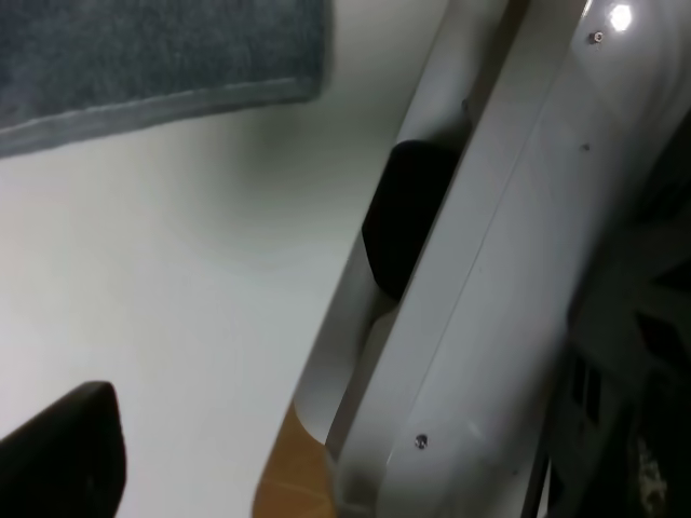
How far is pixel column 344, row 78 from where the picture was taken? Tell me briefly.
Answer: 22.1 cm from the camera.
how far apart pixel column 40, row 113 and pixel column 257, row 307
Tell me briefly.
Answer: 9.1 cm
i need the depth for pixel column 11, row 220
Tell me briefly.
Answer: 20.4 cm or so.
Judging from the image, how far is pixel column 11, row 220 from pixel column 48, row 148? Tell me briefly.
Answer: Straight line: 2.5 cm.
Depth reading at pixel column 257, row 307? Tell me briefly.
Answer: Roughly 22.8 cm from the viewpoint.
